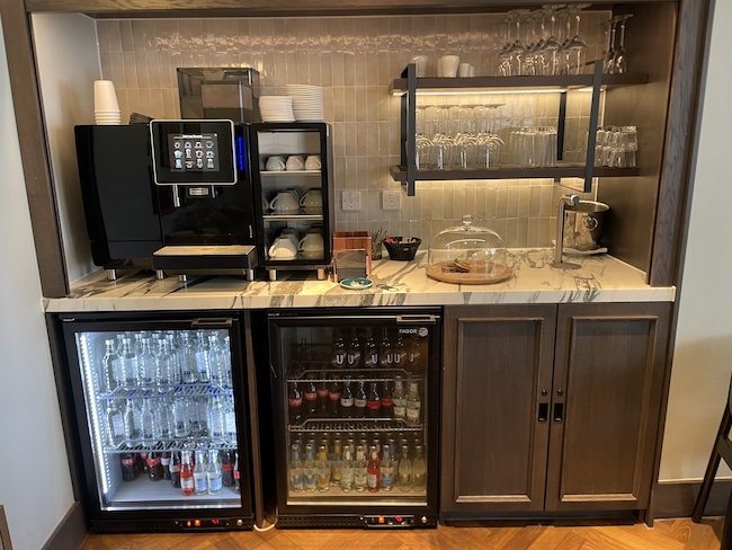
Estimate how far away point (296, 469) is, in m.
2.418
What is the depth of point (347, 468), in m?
2.428
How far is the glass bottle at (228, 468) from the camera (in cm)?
248.2
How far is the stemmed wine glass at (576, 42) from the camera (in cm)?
234.2
